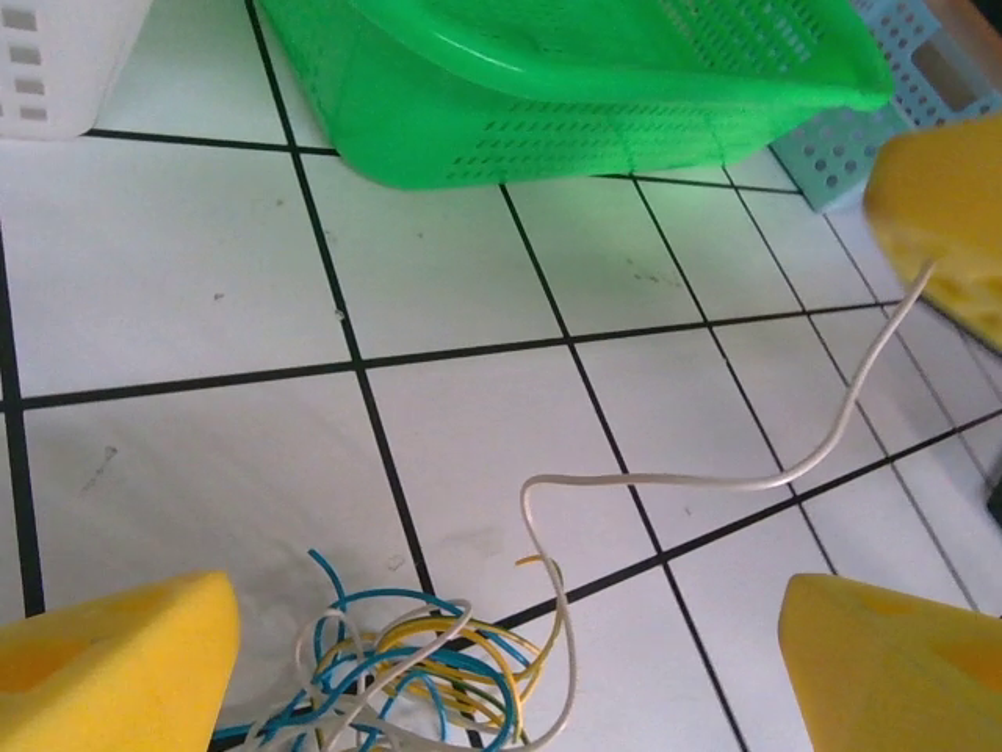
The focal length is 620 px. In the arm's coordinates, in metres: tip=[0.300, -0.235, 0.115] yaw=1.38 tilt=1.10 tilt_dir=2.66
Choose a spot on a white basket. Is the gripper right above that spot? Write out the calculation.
White basket: pixel (64, 47)
Where the gripper would land: (327, 674)
Error right in the image: about -0.104 m
Error up in the image: about 0.139 m
Image right, in the arm's axes = (cos(yaw), sin(yaw)) = (cos(1.38), sin(1.38)) = (0.190, 0.982)
Image up, in the arm's axes = (-sin(yaw), cos(yaw)) = (-0.982, 0.190)
Move = error right * image right + error up * image up = -0.104 * (0.190, 0.982) + 0.139 * (-0.982, 0.190) = (-0.156, -0.076) m
Goal = tip + move = (0.300, -0.235) + (-0.156, -0.076) = (0.144, -0.311) m
Distance to move = sqrt((-0.156)^2 + (-0.076)^2) = 0.174 m
Lined up (within 0.02 m)? 0.174 >= 0.02, so no
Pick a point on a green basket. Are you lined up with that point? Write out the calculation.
Green basket: pixel (432, 93)
Where the gripper would land: (327, 674)
Error right in the image: about -0.007 m (as if seen from straight overhead; perspective puts the point's pixel right of the landing spot)
Error up in the image: about 0.170 m
Image right, in the arm's axes = (cos(yaw), sin(yaw)) = (cos(1.38), sin(1.38)) = (0.190, 0.982)
Image up, in the arm's axes = (-sin(yaw), cos(yaw)) = (-0.982, 0.190)
Move = error right * image right + error up * image up = -0.007 * (0.190, 0.982) + 0.170 * (-0.982, 0.190) = (-0.168, 0.025) m
Goal = tip + move = (0.300, -0.235) + (-0.168, 0.025) = (0.132, -0.210) m
Distance to move = sqrt((-0.168)^2 + 0.025^2) = 0.170 m
Lined up (within 0.02 m)? 0.170 >= 0.02, so no
